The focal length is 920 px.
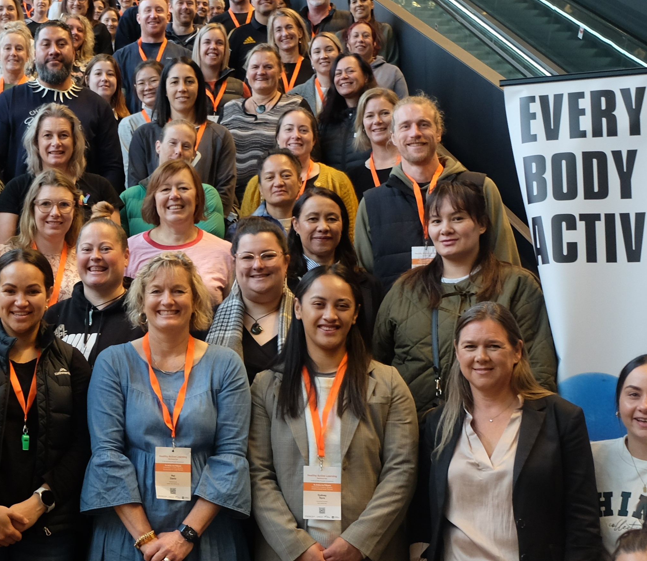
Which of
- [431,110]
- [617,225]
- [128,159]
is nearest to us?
[617,225]

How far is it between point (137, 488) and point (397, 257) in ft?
4.69

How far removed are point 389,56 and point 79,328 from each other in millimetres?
3928

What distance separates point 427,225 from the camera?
3217 mm

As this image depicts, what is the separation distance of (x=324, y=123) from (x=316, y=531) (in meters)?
2.90

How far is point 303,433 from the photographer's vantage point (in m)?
2.64

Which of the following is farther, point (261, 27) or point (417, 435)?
point (261, 27)

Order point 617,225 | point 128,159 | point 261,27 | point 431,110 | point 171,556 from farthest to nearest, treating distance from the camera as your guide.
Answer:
point 261,27
point 128,159
point 431,110
point 617,225
point 171,556

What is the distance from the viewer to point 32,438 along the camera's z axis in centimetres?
258

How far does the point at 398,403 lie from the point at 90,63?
12.4ft

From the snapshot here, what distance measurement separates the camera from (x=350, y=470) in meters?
2.63

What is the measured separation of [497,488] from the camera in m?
2.47

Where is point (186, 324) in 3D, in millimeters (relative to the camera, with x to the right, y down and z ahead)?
(-411, 131, 2716)

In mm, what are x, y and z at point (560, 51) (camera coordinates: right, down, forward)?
(1464, -1429, 5894)

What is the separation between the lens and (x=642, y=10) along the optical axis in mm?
8088

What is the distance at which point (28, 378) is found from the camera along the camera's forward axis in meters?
2.63

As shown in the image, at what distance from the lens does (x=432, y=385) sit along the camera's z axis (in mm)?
2936

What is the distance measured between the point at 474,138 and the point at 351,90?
71 cm

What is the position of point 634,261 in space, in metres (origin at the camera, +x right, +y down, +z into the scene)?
(0.94, -0.06, 2.94)

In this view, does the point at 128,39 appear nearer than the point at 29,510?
No

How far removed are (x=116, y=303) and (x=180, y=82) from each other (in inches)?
70.2

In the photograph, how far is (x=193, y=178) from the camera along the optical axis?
139 inches

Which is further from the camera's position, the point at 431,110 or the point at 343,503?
the point at 431,110
